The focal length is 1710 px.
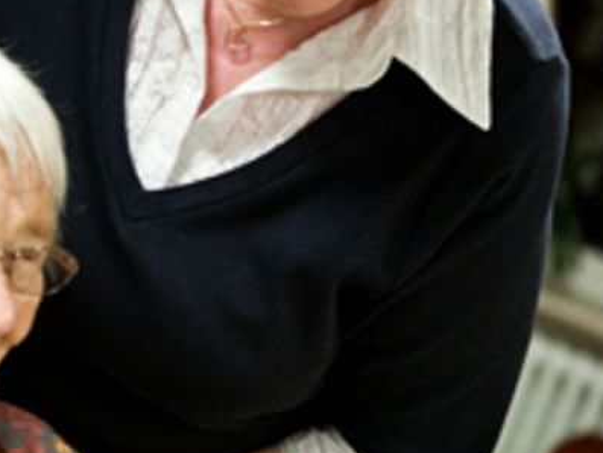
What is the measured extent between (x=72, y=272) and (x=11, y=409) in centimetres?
18

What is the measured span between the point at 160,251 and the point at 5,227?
167 millimetres

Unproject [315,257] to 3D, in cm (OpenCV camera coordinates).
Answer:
(1, 3, 146)

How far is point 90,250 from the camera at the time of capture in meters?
1.44

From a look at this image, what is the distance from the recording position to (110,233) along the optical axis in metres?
1.44

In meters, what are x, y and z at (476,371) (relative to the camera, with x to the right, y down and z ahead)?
(0.16, 0.13, 1.56)

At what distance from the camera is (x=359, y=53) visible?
1.47 metres

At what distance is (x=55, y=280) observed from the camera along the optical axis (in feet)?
4.54

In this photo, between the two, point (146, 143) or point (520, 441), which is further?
point (520, 441)

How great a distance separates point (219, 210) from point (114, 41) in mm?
171

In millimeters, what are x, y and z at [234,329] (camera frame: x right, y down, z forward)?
(-57, 87, 1462)

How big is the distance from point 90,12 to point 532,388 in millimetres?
3462

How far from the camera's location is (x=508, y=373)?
1586mm

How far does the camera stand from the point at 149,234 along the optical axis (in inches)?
56.5

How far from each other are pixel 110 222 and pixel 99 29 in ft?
0.55

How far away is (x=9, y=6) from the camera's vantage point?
1.47m

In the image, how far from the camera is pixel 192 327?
56.9 inches

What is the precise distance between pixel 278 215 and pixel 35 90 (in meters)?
0.24

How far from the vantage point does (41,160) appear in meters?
1.35
